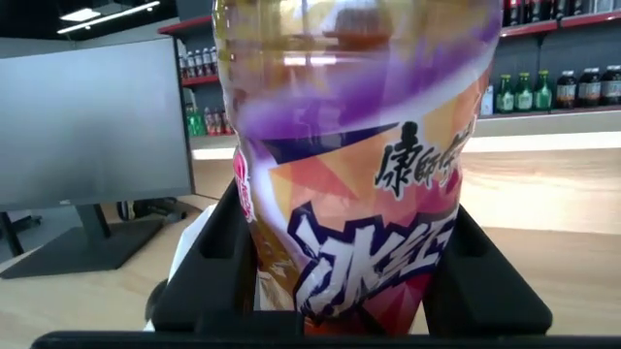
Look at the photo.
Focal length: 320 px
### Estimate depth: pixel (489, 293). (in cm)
6.9 cm.

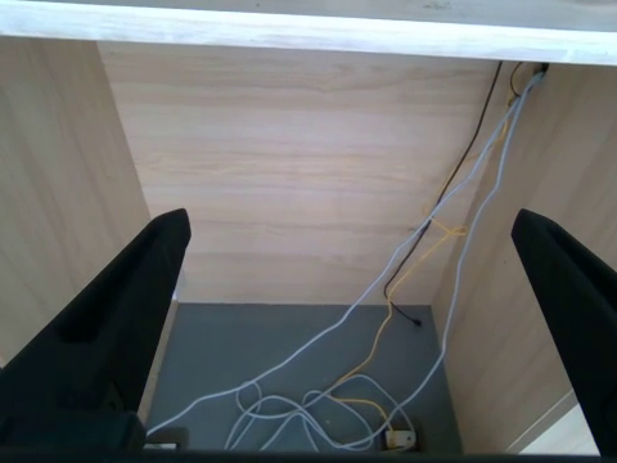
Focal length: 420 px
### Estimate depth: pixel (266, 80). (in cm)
76.3 cm.

